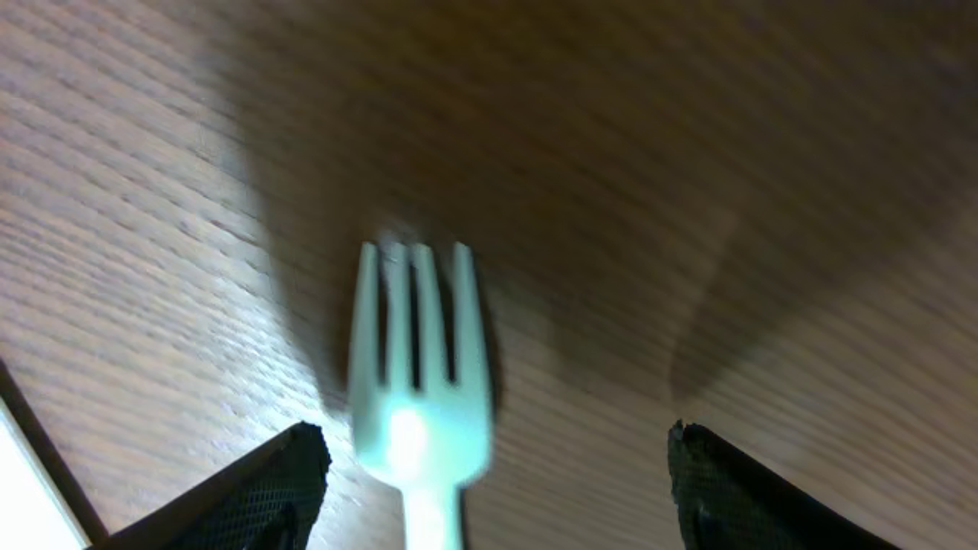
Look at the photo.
1. How far forward must the end effector still travel before its fingertips draw level with the white handle? No need to be exact.
~10 millimetres
2. How far to the side of the end effector does the white handle lie? No need to be exact.
left: 13 millimetres
3. What's the left-right, up-down, front-back correction to get the jaws on the white fork? No need to be exact.
left: 12 millimetres, up: 9 millimetres, back: 3 millimetres
